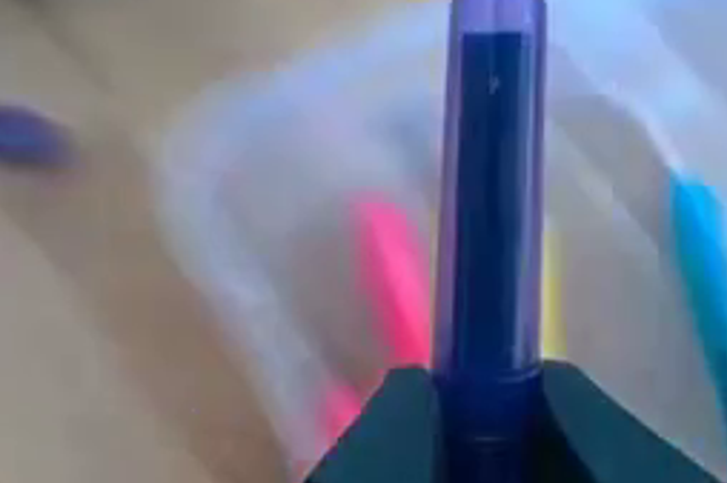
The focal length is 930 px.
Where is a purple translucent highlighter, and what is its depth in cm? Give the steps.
Position in the image: (490, 158)
Opposite edges: (433, 338), (539, 338)
Apparent size = 539 − 433 = 106 px
True size ≈ 1.0 cm
Depth = focal length × true size ÷ apparent size = 930 × 1.0 ÷ 106 = 8.8 cm
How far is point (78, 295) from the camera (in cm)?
24.2
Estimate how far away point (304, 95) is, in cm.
25.6
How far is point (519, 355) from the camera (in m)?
0.092
